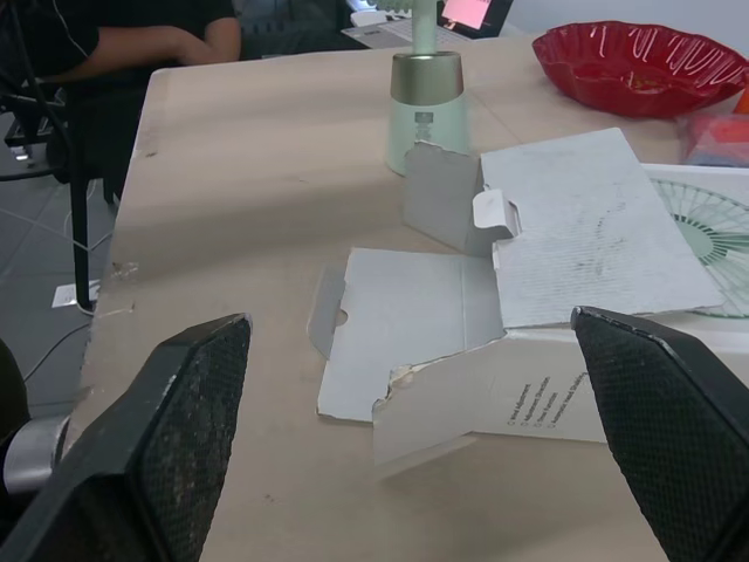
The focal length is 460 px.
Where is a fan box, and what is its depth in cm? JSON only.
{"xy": [406, 309], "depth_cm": 31.1}
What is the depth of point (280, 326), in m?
0.301
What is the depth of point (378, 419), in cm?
19.6
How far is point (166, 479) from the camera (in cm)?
6.2
